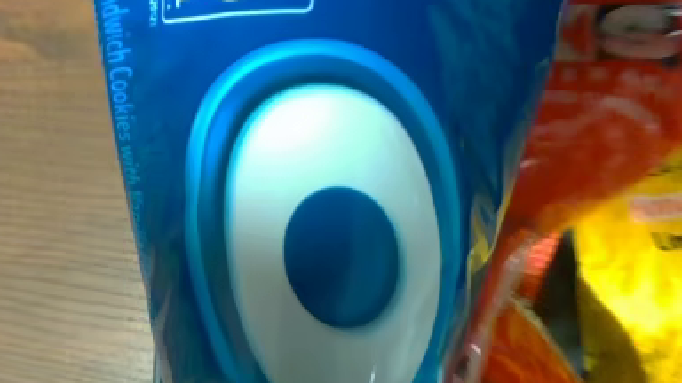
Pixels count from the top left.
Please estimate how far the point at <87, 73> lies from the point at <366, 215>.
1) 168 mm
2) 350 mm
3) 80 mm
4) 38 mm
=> 1) 168 mm
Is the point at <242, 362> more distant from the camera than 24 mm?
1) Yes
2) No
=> 1) Yes
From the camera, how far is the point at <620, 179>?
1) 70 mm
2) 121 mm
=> 2) 121 mm
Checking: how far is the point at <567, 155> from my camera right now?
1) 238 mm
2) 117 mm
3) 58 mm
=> 2) 117 mm
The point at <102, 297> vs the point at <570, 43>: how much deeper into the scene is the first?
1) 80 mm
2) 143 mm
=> 1) 80 mm
